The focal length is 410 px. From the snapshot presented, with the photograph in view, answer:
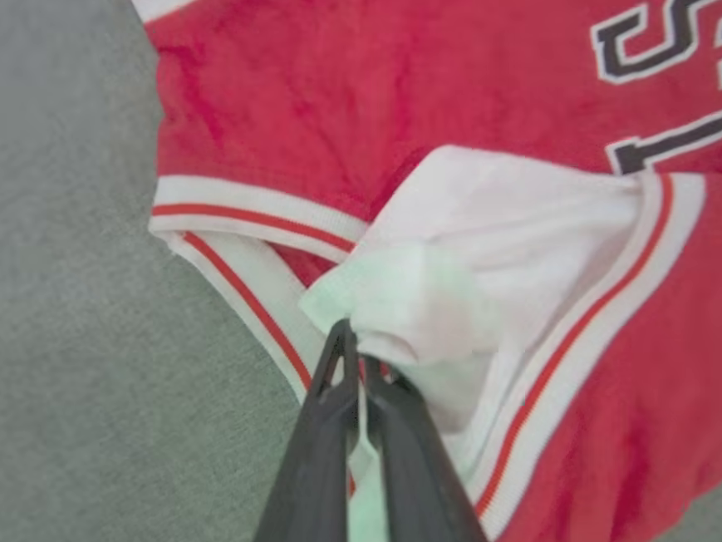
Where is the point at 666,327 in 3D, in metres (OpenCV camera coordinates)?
(0.103, 0.019, 0.137)

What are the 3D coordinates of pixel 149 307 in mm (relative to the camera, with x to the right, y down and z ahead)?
(-79, 13, 154)

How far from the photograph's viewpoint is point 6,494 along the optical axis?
154 mm

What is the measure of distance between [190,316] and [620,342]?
15.1 centimetres

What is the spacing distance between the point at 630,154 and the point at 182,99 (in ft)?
0.519

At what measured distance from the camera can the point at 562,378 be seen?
0.441ft

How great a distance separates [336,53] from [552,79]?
0.255 ft

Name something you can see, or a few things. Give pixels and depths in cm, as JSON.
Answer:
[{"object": "white sleeve", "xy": [490, 229], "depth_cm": 13.7}]

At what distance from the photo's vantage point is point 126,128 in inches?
6.03

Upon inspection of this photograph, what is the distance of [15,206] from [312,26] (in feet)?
0.433

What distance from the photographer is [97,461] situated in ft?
0.508

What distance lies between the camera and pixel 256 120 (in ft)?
0.470

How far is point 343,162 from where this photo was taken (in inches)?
5.66

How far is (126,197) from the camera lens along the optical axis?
6.01 inches

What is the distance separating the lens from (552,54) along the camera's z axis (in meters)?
0.146
